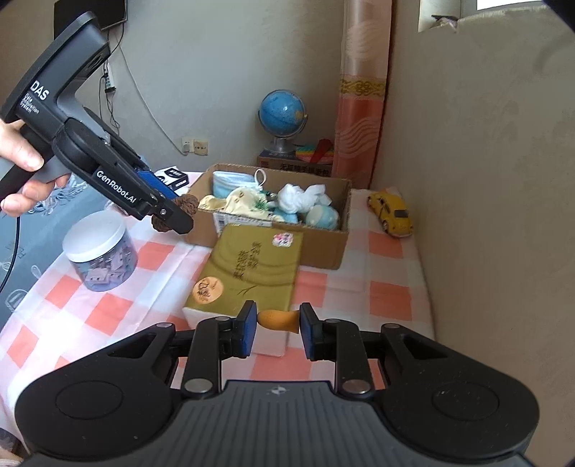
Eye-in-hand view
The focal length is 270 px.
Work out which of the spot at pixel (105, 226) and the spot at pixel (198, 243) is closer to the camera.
spot at pixel (105, 226)

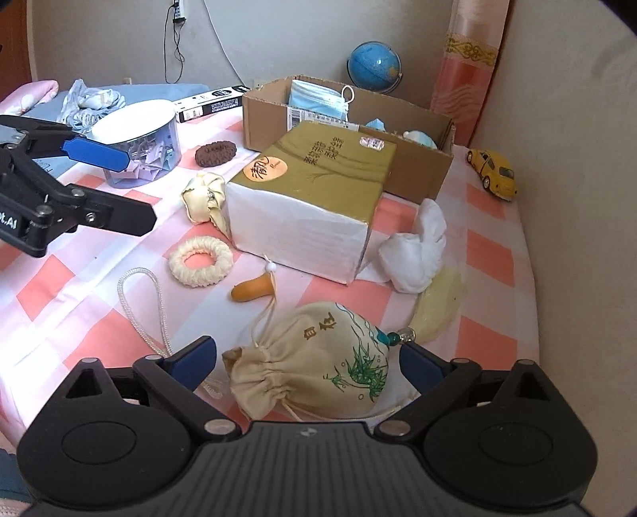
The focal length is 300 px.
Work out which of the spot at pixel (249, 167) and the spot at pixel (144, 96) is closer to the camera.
spot at pixel (249, 167)

